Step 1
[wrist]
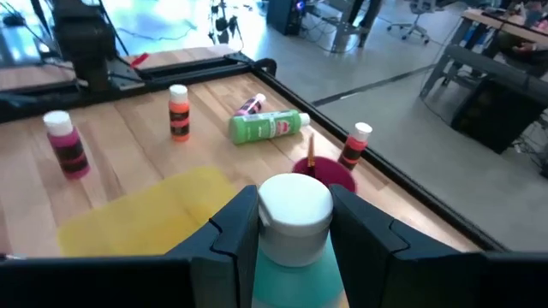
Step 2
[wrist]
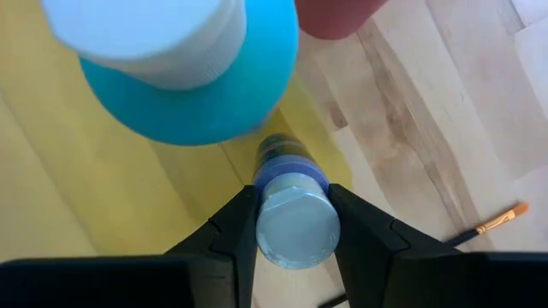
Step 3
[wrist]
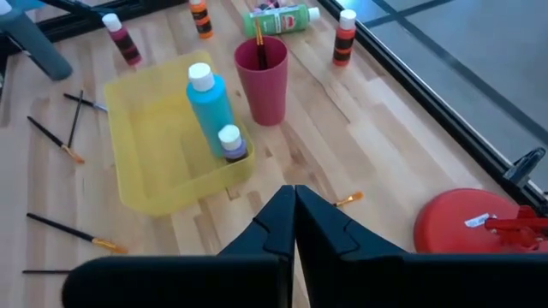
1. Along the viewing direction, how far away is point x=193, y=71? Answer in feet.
The z-distance from the camera to point x=193, y=71 is 1.1 ft.
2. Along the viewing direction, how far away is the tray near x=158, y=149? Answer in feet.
From where the picture was taken, the tray near x=158, y=149 is about 1.5 ft away.
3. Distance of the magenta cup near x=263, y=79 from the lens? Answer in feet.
The estimated depth of the magenta cup near x=263, y=79 from the camera is 1.2 ft.
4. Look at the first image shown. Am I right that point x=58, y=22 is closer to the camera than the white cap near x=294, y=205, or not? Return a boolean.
false
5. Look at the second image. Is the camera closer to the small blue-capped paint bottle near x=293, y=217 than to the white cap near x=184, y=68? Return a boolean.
false
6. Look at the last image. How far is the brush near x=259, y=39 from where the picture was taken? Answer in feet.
The distance from the camera to the brush near x=259, y=39 comes out to 1.3 ft.
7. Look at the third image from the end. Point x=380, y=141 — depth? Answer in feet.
Point x=380, y=141 sits 7.0 ft from the camera.
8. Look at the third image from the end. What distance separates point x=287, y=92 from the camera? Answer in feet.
The picture puts point x=287, y=92 at a depth of 2.2 ft.
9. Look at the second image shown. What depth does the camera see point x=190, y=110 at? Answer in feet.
As far as I can tell, point x=190, y=110 is 0.2 ft from the camera.
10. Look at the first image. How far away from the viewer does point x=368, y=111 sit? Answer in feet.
The depth of point x=368, y=111 is 8.0 ft.
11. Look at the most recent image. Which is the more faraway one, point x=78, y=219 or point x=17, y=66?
For point x=78, y=219 versus point x=17, y=66, the deeper object is point x=17, y=66.
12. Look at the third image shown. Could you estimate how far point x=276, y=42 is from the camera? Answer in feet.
In camera coordinates, point x=276, y=42 has a depth of 1.3 ft.
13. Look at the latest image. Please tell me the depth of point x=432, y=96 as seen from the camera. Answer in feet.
In camera coordinates, point x=432, y=96 has a depth of 1.5 ft.
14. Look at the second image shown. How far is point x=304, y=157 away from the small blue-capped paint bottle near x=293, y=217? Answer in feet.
As the crow flies, point x=304, y=157 to the small blue-capped paint bottle near x=293, y=217 is 0.1 ft.
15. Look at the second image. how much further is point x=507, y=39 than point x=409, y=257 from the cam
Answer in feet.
The offset in depth of point x=507, y=39 relative to point x=409, y=257 is 0.5 ft.
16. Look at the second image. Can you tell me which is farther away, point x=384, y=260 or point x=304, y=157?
Given point x=384, y=260 and point x=304, y=157, the farther one from the lens is point x=304, y=157.
